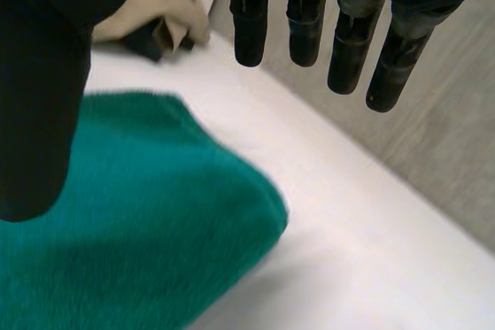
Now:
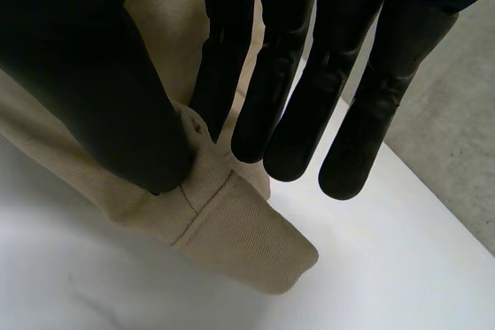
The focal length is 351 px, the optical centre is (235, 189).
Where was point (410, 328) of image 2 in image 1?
out of view
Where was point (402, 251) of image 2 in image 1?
[455, 315]
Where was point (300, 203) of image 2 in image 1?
[372, 307]
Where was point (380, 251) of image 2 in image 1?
[441, 326]
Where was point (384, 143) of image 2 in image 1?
[391, 173]
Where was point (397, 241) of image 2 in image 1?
[447, 305]
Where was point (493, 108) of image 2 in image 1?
[488, 134]
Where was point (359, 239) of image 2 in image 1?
[423, 321]
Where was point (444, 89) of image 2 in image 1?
[439, 119]
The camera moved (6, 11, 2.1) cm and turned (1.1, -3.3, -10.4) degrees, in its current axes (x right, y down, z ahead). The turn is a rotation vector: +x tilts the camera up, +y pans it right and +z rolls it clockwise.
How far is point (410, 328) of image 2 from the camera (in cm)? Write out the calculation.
In image 1: out of view, so can't triangulate
Estimated depth: about 21.5 cm
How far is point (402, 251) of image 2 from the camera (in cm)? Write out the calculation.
In image 1: (455, 315)
Lens distortion: small
Without the rotation = (455, 315) rotated by (-1.1, 3.3, 10.4) degrees = (457, 369)
Disparity in y = 369 - 251 = 118 px
Pixels from centre = 369 - 189 = 180 px
Depth = (focal length * move down - pixels from centre * move ahead) / disparity = (351 * 11 - 180 * 2.1) / 118 = (3861 - 378) / 118 = 3483 / 118 = 29.5 cm
